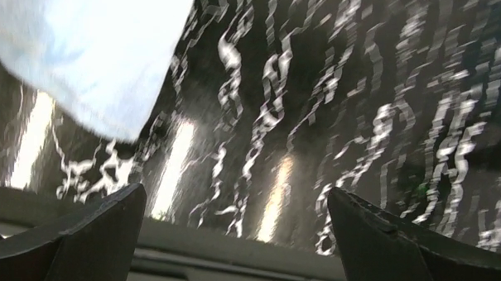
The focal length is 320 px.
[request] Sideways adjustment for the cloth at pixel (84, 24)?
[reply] 4.6 inches to the left
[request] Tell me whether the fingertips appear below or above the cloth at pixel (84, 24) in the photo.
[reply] below
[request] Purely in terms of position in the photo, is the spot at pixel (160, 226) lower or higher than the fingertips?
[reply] lower
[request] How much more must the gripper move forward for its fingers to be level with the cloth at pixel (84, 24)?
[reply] 5.8 inches
